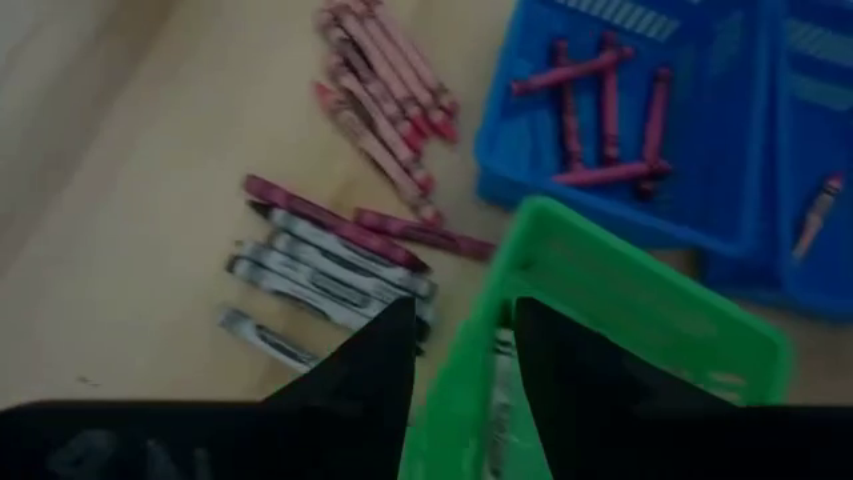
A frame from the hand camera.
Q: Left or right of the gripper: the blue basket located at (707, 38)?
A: right
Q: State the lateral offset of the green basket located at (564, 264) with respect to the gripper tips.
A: right: 5 cm
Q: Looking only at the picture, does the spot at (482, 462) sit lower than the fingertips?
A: yes
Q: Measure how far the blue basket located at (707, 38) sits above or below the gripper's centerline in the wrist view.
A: up: 8 cm
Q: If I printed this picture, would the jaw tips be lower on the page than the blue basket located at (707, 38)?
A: yes
